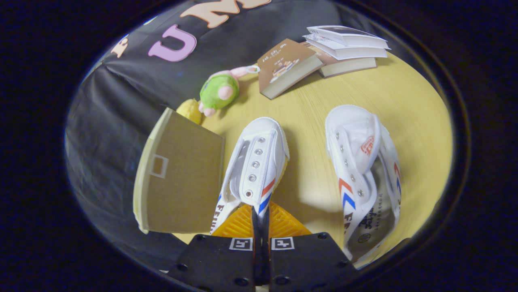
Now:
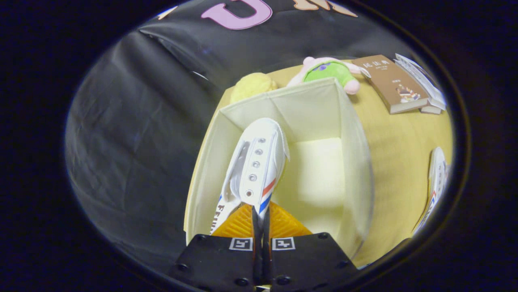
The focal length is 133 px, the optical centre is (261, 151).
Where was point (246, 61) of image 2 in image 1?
[192, 88]
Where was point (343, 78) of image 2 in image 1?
[217, 89]
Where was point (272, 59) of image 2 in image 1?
hidden
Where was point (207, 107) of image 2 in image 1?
hidden
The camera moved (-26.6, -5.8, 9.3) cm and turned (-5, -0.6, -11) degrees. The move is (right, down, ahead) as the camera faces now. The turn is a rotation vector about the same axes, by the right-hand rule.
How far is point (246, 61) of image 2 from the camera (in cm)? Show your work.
Match in image 1: (192, 88)
Lens distortion: too large to triangulate
Depth ≈ 56.9 cm
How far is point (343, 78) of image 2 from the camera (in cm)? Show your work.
Match in image 1: (217, 89)
Lens distortion: too large to triangulate
Depth ≈ 21.3 cm
